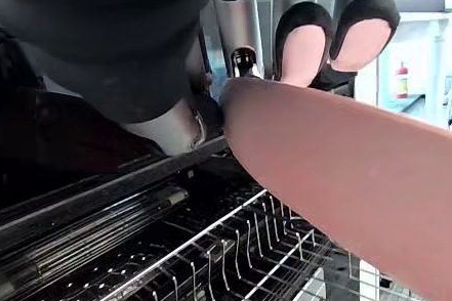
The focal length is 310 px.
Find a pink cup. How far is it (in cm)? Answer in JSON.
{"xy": [397, 204], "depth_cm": 6.1}
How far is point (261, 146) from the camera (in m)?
0.088
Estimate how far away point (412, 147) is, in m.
0.058
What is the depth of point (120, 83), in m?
0.067
